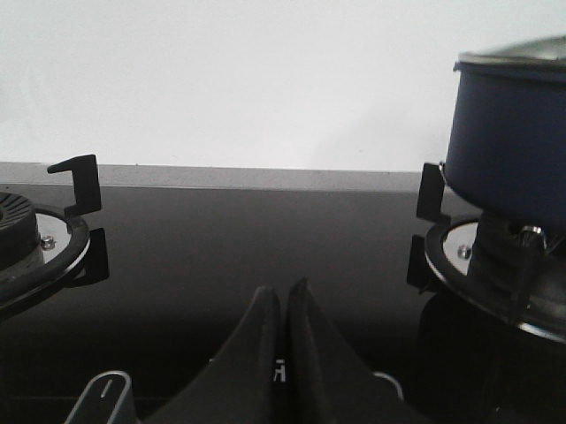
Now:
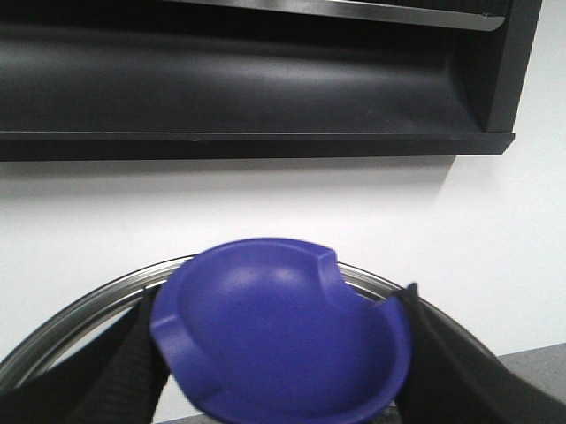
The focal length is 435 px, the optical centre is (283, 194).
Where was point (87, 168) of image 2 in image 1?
out of view
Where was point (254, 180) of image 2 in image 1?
out of view
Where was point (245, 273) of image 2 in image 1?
out of view
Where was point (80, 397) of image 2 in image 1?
on the gripper
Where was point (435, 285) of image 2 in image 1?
out of view
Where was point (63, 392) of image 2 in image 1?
on the gripper
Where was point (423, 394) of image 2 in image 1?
on the gripper
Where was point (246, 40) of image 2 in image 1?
out of view
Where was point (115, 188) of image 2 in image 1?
out of view
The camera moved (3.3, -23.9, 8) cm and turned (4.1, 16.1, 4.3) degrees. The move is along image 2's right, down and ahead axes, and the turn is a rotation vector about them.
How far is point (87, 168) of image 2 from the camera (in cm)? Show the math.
Match in image 1: out of view, so can't triangulate
Depth ≈ 39.4 cm
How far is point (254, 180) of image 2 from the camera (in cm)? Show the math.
Match in image 1: out of view, so can't triangulate
Depth ≈ 44.9 cm
